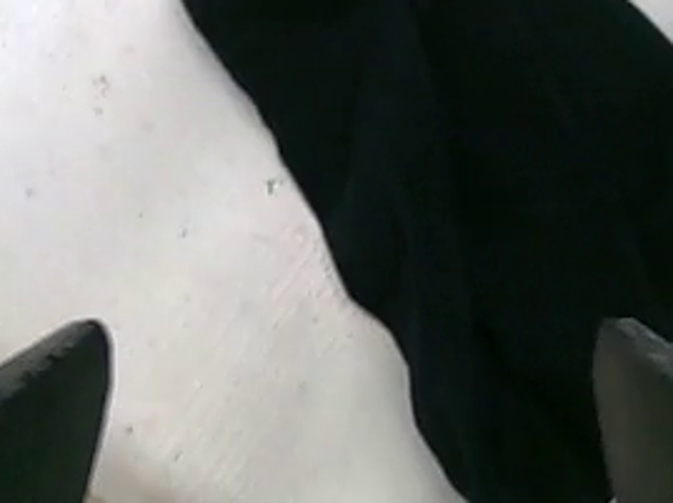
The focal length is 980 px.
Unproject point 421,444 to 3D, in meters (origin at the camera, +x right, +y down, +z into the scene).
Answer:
(0.027, 0.060, 0.309)

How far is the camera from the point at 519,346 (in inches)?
11.55

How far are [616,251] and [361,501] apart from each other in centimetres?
11.1

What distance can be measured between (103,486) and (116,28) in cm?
15.0

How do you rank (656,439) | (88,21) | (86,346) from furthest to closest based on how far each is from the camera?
(88,21) > (86,346) > (656,439)

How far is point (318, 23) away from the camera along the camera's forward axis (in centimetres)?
31.3

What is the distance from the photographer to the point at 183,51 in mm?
330

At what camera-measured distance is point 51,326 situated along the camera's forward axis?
322 millimetres

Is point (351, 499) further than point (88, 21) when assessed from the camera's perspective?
No

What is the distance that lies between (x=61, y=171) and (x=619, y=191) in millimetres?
181

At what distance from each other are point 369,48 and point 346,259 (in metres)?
0.067

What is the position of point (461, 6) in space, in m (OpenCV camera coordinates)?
(0.040, -0.077, 0.301)

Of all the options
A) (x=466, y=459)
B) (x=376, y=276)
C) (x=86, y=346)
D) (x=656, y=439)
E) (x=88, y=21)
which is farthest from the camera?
(x=88, y=21)

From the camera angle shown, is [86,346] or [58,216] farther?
[58,216]

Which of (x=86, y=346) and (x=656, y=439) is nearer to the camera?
(x=656, y=439)

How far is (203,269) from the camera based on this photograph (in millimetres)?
321

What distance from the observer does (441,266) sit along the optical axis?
293mm

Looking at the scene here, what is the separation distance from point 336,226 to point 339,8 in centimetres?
7.0

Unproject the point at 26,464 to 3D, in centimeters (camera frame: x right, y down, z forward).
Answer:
(-3.6, 2.4, 11.8)

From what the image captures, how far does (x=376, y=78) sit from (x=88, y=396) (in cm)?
18.6

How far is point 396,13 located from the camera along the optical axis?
30.2cm

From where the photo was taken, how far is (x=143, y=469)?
1.033 ft

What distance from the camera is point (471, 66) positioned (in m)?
0.298
